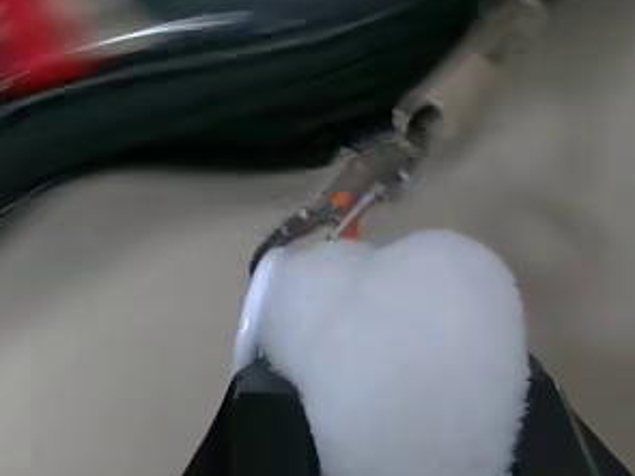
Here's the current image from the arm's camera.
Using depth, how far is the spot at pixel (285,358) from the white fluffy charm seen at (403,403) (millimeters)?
13
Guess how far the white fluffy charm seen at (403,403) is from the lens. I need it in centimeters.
6.7
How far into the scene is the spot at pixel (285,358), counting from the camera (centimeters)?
7.6
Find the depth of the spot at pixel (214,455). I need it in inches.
2.7
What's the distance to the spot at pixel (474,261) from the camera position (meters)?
0.073
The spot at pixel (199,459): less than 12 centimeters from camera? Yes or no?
Yes.
